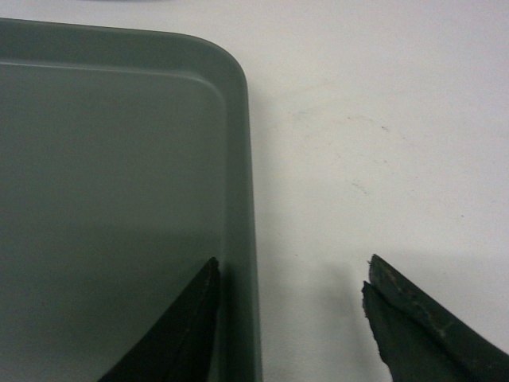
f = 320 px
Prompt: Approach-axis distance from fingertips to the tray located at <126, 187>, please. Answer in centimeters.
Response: 2.3 cm

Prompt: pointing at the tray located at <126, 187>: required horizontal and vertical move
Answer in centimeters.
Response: 5.7 cm to the left and 1.7 cm up

